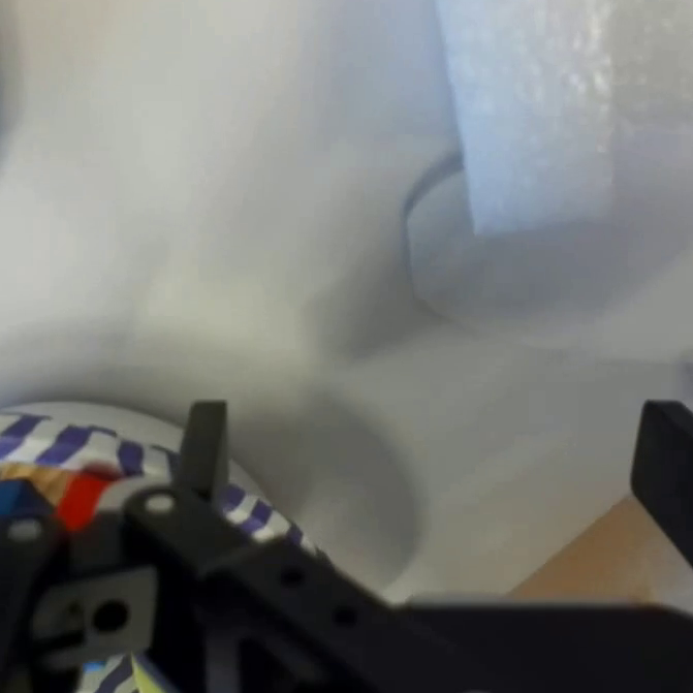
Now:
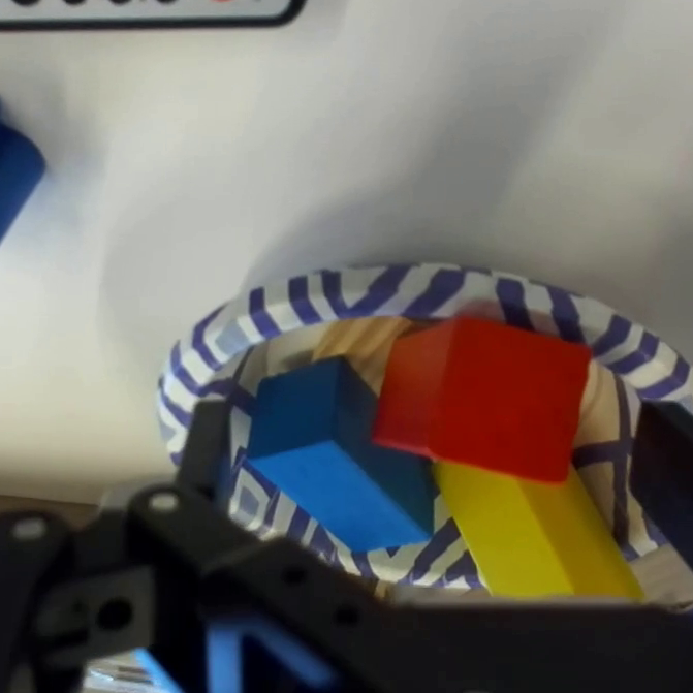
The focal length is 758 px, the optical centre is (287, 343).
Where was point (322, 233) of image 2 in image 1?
[6, 361]
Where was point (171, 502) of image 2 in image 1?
on the gripper
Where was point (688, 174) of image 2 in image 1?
[326, 356]
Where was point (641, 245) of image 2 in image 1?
[297, 410]
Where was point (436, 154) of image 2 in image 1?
[105, 307]
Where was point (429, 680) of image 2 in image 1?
on the gripper
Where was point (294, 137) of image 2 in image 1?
out of view
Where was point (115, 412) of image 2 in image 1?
out of view
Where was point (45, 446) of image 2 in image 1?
out of view
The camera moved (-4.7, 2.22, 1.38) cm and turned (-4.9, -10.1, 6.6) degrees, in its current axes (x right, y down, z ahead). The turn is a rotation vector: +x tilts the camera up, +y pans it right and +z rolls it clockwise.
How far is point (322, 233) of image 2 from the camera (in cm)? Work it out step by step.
In image 1: (6, 361)
Lens distortion: small
With the camera's turn undone = (6, 361) rotated by (4.9, 10.1, -6.6) degrees = (150, 320)
Disparity in x = 150 - 322 = -172 px
Pixels from centre = 150 - 287 = -137 px
Depth = (focal length * move right - pixels from centre * move ahead) / disparity = (758 * (-4.7) - (-137) * 1.38) / (-172) = (-3562.6 - (-189.06)) / (-172) = -3373.54 / (-172) = 19.6 cm
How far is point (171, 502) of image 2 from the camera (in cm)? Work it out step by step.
In image 1: it moves with the camera, so can't triangulate
Estimated depth ~ 11.6 cm
